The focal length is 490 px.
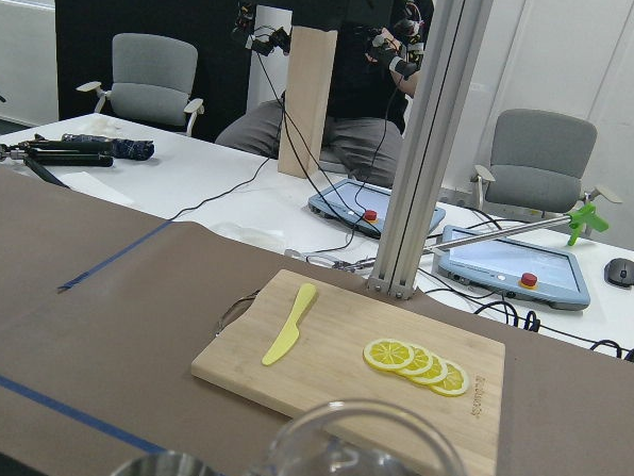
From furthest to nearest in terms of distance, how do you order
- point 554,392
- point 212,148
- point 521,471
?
point 212,148 → point 554,392 → point 521,471

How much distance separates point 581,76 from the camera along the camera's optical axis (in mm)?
2233

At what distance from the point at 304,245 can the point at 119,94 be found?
1.971 meters

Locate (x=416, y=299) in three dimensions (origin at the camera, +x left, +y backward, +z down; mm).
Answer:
(-148, -731, 92)

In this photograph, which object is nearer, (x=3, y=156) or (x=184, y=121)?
(x=3, y=156)

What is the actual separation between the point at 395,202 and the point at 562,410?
0.327 meters

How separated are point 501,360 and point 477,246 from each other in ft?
1.722

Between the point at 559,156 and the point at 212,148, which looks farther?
the point at 559,156

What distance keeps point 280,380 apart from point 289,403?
0.032 m

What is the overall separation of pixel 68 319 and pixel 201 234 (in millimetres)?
273

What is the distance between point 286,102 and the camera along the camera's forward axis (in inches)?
53.10

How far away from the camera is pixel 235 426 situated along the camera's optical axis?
0.497 metres

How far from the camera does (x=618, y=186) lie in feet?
7.757

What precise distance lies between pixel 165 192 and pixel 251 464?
0.872 metres

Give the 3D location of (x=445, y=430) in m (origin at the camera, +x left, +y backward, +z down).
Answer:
(-0.133, -0.508, 0.199)

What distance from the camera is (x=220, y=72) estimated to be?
259.3cm

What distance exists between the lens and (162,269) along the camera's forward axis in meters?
0.725

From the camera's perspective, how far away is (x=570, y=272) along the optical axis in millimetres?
1065

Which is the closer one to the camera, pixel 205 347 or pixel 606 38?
pixel 205 347

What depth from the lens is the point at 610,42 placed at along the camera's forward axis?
214.9 centimetres

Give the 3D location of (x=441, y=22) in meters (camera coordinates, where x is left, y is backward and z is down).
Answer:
(-0.146, -0.579, -0.251)

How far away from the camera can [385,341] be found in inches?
24.12

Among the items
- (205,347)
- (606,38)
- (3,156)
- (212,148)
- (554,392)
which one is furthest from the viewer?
(606,38)
